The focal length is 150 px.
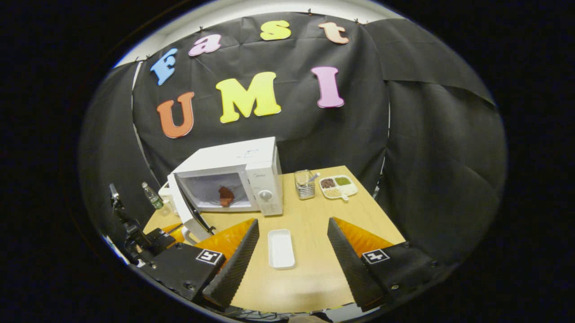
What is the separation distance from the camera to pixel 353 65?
62.2 cm

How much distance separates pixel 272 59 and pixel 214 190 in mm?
880

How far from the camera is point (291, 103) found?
74.2 cm

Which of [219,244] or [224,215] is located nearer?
[219,244]

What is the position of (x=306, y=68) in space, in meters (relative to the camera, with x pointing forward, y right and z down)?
(0.650, 0.098, -0.628)

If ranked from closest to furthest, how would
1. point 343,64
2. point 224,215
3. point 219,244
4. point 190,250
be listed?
point 190,250 < point 219,244 < point 224,215 < point 343,64

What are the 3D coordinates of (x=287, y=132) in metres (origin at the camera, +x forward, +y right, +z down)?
(0.811, -0.011, -0.212)

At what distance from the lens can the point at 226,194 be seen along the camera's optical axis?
581 millimetres

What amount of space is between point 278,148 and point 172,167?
0.769 m

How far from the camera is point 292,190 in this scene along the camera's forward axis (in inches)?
26.01

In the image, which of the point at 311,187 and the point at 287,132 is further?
the point at 287,132

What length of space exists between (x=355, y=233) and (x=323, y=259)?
32.4cm

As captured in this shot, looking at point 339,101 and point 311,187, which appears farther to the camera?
point 339,101

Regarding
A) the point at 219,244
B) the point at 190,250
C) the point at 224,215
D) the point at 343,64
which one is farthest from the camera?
the point at 343,64

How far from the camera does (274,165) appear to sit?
1.548 ft

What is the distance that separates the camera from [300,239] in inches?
15.70

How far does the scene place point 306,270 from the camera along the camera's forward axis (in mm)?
288

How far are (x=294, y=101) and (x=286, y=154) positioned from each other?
1.203 feet

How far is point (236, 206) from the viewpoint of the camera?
52.3 centimetres

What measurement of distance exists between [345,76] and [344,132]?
0.407 meters

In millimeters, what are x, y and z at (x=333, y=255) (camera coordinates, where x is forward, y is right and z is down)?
(323, 127, 296)

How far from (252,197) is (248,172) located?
13.6 cm

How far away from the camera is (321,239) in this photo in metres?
0.387
